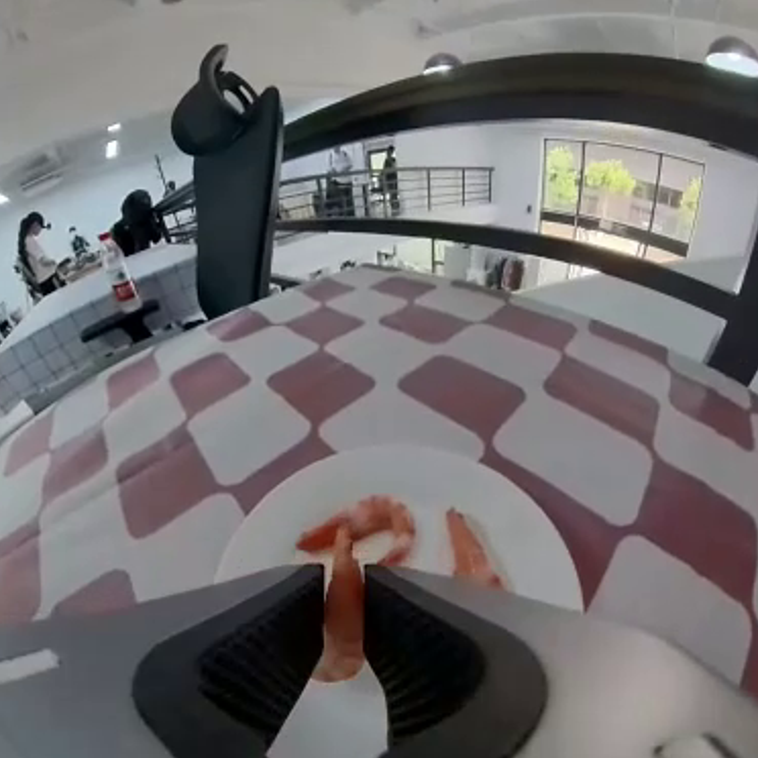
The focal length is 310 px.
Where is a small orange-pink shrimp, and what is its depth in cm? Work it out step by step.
Pixel: (377, 514)
Edge pixels: (326, 520), (415, 534)
Span in the image = √((415 - 326)² + (534 - 520)²) = 90 px
Real span ≈ 4.2 cm
Distance from the camera = focal length · real span / span in the image = 310 · 4.2 / 90 = 14.5 cm
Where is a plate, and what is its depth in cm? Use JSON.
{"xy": [459, 485], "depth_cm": 14.3}
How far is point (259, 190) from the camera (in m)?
0.427
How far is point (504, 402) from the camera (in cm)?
19.9
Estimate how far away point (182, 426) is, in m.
0.227
